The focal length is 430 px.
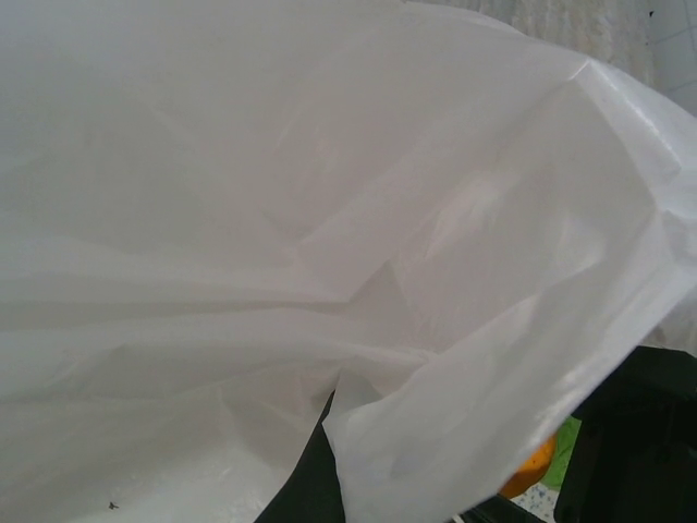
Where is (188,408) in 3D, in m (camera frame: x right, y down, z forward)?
(-0.091, 0.083, 0.245)

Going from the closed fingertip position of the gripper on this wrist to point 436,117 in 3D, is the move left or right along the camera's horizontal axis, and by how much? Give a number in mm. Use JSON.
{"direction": "right", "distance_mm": 64}

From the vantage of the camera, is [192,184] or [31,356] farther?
[192,184]

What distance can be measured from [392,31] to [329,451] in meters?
0.333

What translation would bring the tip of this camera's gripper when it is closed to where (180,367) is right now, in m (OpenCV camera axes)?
(-0.097, 0.026, 0.147)

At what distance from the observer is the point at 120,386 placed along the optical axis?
22.9 centimetres

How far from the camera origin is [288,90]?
0.990 feet

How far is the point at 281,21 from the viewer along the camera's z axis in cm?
29.9

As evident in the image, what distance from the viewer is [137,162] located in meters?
0.253

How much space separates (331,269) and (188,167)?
113mm

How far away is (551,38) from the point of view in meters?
0.462

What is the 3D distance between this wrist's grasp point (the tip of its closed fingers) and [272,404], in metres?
0.173

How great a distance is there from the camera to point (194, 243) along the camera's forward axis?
0.264 m

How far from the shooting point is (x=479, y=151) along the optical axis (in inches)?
12.29

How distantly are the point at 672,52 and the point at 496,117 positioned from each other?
1.745 feet

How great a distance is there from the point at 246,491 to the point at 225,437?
0.032 meters

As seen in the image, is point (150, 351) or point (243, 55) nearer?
point (150, 351)

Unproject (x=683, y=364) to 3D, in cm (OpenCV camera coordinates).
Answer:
(13.5, 4.0, 16.9)

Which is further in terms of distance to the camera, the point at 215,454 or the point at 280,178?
the point at 280,178

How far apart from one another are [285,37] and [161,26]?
0.083 metres

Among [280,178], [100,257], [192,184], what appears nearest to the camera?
[100,257]

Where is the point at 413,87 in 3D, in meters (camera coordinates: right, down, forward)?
(0.049, -0.131, 0.318)

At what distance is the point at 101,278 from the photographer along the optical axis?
234mm

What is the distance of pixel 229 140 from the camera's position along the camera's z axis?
28.0cm

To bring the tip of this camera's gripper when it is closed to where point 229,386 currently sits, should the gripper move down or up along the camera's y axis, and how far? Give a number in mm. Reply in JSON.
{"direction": "down", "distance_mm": 40}

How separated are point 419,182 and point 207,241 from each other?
151mm

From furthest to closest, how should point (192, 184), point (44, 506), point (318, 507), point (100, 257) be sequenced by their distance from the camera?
point (192, 184)
point (100, 257)
point (44, 506)
point (318, 507)
